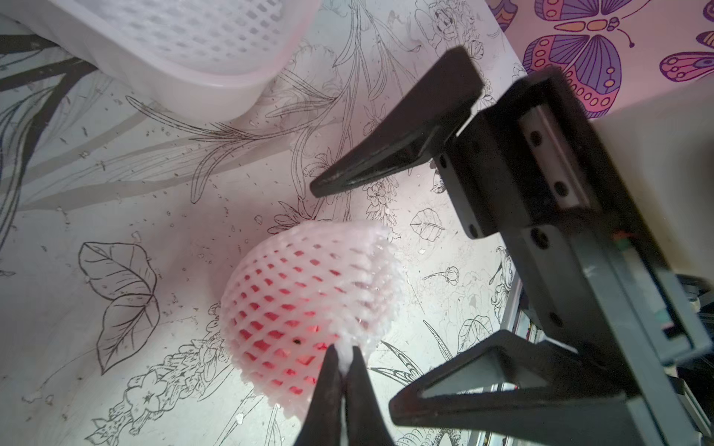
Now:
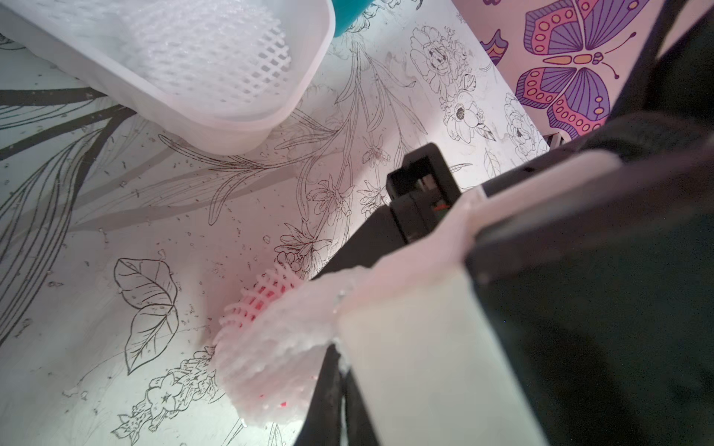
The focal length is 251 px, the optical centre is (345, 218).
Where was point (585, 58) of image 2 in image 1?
[599, 24]
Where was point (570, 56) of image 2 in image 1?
[583, 22]
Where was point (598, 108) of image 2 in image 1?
[609, 80]
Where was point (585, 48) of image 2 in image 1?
[600, 12]
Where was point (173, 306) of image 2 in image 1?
[152, 296]
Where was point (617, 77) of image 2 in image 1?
[632, 45]
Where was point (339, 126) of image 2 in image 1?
[338, 93]
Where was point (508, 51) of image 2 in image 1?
[517, 16]
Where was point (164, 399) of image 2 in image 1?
[146, 399]
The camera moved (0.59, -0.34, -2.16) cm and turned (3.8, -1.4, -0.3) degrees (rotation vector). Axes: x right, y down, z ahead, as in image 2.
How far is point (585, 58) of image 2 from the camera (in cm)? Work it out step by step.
In image 1: (599, 24)
Lens distortion: small, but non-square pixels can throw off triangulation
Depth by eye ≈ 42.5 cm
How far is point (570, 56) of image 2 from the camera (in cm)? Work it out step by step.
In image 1: (583, 22)
Lens distortion: small, but non-square pixels can throw off triangulation
Depth by eye ≈ 43.1 cm
